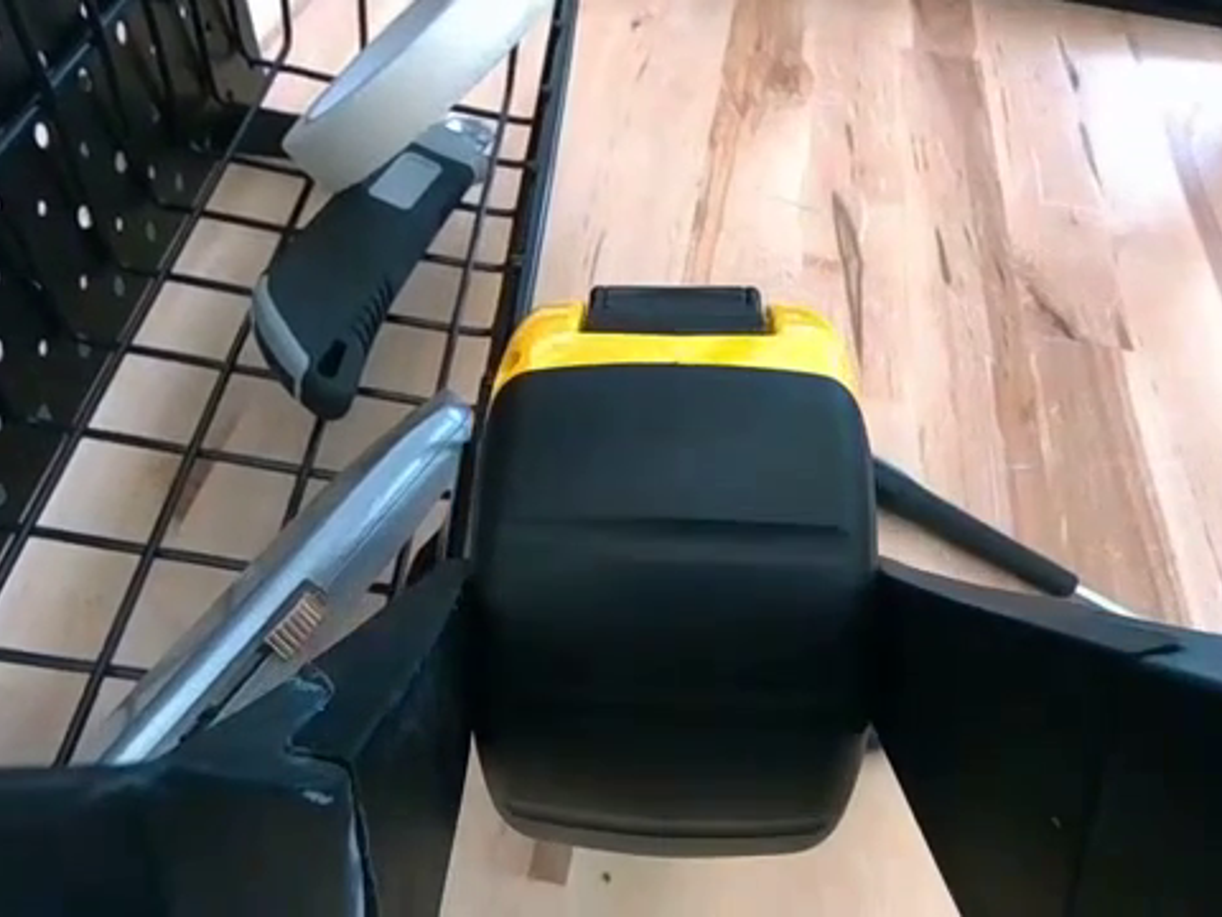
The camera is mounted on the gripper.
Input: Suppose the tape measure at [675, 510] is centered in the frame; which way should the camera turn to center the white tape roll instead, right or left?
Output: left
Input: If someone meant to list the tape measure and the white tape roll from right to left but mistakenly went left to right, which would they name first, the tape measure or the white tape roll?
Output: the white tape roll
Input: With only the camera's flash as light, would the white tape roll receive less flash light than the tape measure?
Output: yes
